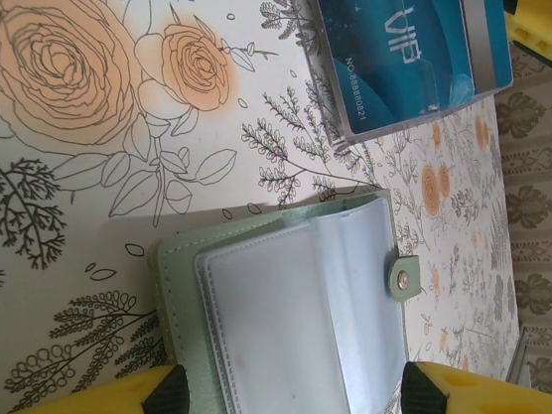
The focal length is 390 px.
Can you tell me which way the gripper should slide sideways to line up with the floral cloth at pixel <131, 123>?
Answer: left
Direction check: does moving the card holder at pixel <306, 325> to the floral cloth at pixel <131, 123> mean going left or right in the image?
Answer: left
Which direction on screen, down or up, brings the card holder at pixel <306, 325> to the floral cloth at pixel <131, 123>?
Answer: up
